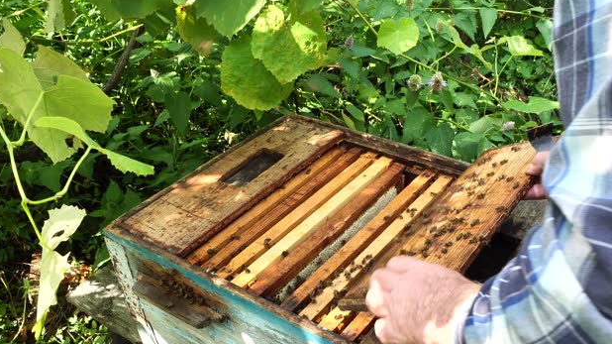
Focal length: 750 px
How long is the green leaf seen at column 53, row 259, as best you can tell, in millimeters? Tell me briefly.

It comes to about 128 mm.

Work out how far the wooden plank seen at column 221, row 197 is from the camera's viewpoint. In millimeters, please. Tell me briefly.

Roughly 1176 mm from the viewpoint.

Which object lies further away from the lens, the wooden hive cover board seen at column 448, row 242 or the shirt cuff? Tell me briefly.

The more distant is the wooden hive cover board.

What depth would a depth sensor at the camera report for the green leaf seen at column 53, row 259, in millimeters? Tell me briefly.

It's 708 mm away.

